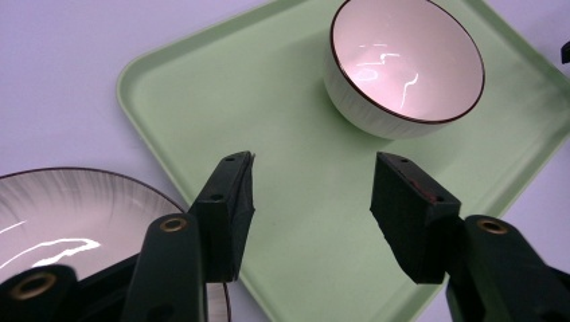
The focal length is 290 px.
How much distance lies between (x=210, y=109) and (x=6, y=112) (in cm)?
13.3

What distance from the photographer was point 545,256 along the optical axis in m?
0.244

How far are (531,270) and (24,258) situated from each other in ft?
0.746

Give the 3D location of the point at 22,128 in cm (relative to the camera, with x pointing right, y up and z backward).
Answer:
(-17.5, 2.2, -19.3)

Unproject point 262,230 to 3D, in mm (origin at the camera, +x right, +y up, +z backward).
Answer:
(-16, -48, -202)

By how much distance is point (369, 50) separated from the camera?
24.2cm

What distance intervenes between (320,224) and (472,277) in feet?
0.498

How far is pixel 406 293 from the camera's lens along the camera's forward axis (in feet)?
0.678

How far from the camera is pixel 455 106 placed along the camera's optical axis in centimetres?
20.3

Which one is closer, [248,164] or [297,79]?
[248,164]

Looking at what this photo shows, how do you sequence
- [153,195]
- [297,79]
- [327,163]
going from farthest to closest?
[297,79], [327,163], [153,195]

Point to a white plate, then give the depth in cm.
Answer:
(61, 215), 17.2 cm

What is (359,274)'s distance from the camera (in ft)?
0.673

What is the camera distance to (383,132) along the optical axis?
20.2 centimetres

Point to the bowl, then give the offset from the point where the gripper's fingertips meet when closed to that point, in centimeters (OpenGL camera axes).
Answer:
(403,63), offset (8.9, 8.8, -12.7)

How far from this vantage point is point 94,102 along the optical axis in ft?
0.687

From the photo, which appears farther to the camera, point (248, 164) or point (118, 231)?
point (118, 231)

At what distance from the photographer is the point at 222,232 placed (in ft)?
0.248

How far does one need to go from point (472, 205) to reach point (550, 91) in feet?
0.603
